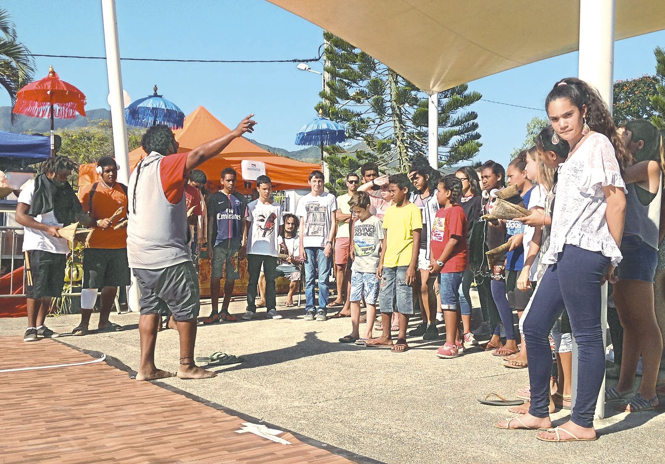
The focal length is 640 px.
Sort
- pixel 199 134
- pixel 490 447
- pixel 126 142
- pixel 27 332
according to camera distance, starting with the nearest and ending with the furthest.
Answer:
pixel 490 447 < pixel 27 332 < pixel 126 142 < pixel 199 134

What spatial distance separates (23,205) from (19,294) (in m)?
2.91

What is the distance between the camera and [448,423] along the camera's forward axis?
140 inches

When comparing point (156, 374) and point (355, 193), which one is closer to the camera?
point (156, 374)

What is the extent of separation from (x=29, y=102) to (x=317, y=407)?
34.7 feet

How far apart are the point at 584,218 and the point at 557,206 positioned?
175 millimetres

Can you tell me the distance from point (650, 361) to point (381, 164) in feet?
82.4

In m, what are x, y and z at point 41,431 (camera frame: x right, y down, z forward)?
(-1.58, 1.08, 3.47)

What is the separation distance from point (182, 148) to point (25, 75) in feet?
55.6

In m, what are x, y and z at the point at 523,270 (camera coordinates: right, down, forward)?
(1.20, 0.24, 4.01)

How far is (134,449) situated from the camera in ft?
10.3

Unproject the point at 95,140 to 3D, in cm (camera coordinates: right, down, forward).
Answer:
(-2136, -828, 5750)

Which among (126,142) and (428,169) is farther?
(126,142)

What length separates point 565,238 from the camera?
3141mm

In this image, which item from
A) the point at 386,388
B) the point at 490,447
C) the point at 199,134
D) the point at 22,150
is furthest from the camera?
the point at 199,134

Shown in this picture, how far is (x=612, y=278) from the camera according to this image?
10.7 feet

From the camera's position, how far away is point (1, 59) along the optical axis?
2745 centimetres

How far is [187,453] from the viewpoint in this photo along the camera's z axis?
304cm

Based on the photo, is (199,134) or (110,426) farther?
(199,134)

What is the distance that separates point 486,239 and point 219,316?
3804 mm

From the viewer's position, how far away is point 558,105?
319 cm

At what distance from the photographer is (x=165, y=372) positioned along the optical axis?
4922 millimetres

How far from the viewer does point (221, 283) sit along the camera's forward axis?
10484mm
